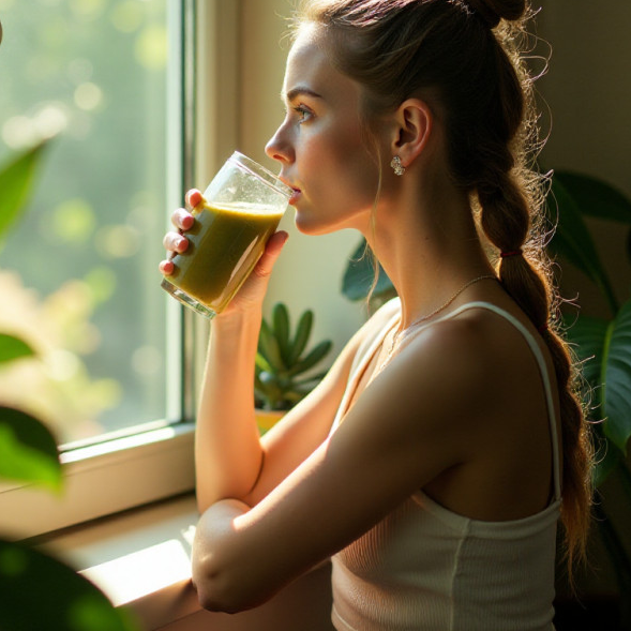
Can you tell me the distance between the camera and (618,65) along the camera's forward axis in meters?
2.22

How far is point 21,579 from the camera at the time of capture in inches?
20.3

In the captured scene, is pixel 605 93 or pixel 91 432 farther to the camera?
pixel 605 93

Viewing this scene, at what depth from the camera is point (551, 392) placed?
3.91 ft

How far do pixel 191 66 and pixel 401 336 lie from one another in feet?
2.57

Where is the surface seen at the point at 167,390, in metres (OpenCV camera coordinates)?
(-0.28, 0.14, 1.83)

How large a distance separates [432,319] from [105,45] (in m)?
0.76

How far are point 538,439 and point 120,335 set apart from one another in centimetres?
82

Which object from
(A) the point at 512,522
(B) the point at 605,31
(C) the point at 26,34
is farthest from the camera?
(B) the point at 605,31

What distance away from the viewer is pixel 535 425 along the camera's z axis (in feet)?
3.86

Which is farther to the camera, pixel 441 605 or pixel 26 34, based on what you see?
pixel 26 34

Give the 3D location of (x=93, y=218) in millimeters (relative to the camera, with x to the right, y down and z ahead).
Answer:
(-372, -164, 1617)

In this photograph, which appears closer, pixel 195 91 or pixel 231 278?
pixel 231 278

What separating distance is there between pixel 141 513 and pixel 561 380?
0.79 m

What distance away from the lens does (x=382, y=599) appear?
1.21 meters

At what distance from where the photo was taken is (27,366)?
1516 mm

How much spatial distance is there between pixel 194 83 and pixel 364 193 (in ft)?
2.24

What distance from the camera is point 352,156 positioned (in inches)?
49.1

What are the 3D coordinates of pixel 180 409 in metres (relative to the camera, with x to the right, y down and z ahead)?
(-0.26, 0.18, 1.84)

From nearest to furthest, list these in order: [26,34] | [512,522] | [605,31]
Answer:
[512,522] → [26,34] → [605,31]

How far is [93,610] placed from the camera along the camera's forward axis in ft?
1.64

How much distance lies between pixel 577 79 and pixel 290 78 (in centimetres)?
120

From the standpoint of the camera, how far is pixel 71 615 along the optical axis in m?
0.50
